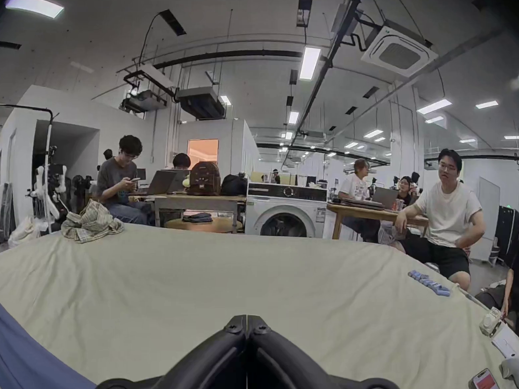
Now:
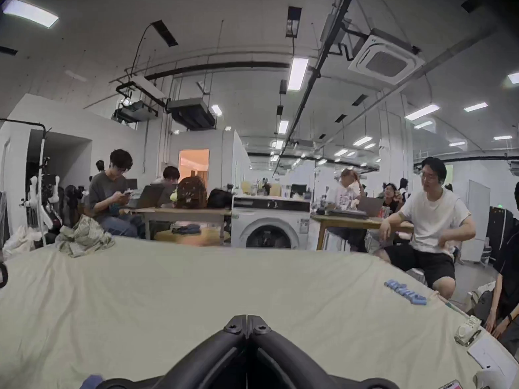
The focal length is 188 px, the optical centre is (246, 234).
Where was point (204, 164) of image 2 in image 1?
[213, 154]
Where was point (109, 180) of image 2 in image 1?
[119, 166]
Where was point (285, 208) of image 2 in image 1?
[301, 196]
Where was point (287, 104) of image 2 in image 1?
[298, 95]
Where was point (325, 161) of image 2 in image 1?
[334, 154]
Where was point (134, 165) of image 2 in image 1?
[143, 152]
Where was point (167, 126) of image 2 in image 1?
[176, 115]
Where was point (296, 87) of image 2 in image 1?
[308, 77]
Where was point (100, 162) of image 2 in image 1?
[108, 151]
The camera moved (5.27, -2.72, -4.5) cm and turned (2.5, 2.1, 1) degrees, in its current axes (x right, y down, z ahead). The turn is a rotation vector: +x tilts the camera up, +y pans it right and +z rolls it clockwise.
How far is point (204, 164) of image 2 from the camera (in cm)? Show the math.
Same point in image 1: (213, 154)
Lens distortion: too large to triangulate
Estimated depth ≈ 603.2 cm
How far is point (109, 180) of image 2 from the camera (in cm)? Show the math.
Same point in image 1: (119, 166)
Lens distortion: too large to triangulate
Estimated depth ≈ 148.2 cm
